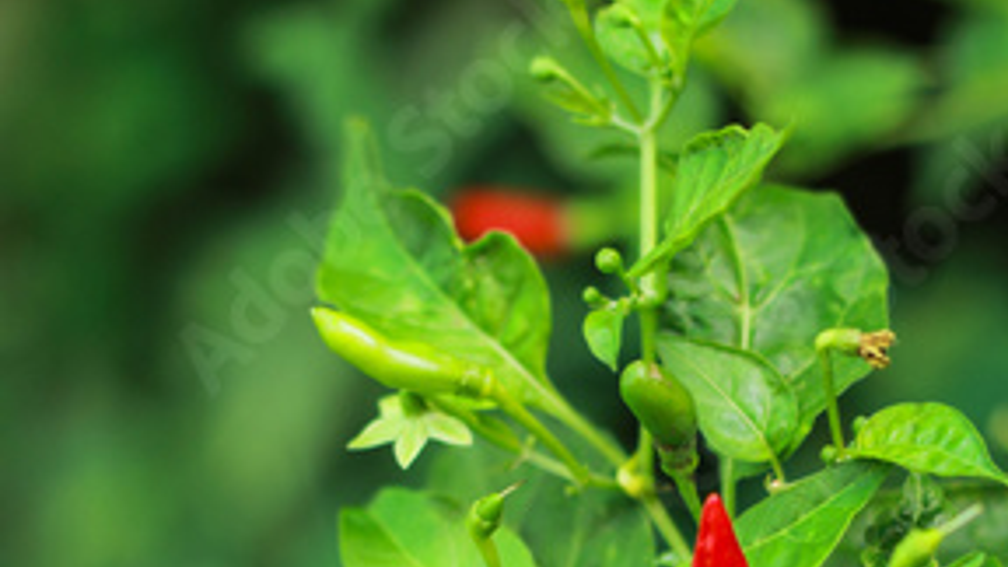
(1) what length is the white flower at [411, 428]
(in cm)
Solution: 1.5 centimeters.
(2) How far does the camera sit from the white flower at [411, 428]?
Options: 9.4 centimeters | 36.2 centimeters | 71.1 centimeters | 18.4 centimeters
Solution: 36.2 centimeters
